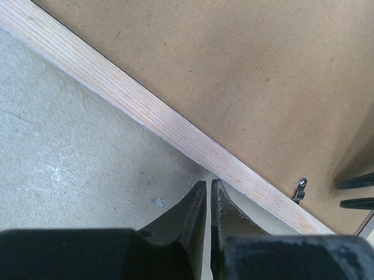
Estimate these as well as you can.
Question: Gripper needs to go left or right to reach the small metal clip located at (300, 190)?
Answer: My answer: right.

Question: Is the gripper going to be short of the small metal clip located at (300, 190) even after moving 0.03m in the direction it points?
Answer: nope

